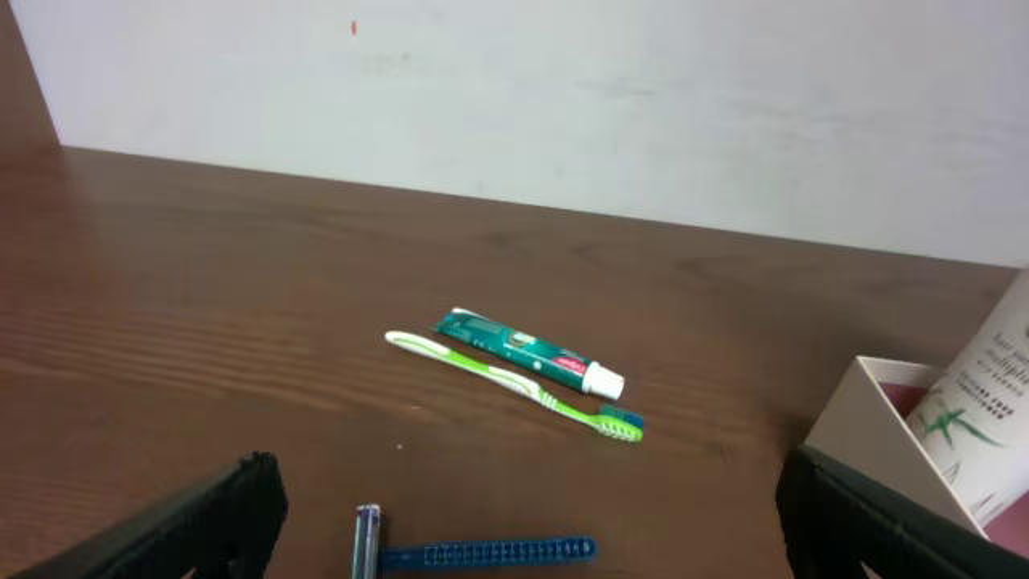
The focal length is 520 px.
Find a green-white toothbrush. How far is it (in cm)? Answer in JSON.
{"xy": [616, 423], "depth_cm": 32.3}
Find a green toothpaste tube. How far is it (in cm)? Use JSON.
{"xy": [555, 362], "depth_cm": 35.1}
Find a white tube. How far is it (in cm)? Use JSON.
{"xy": [970, 417], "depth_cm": 22.9}
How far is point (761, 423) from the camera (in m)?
0.35
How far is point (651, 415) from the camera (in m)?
0.34
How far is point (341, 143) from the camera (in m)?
0.59
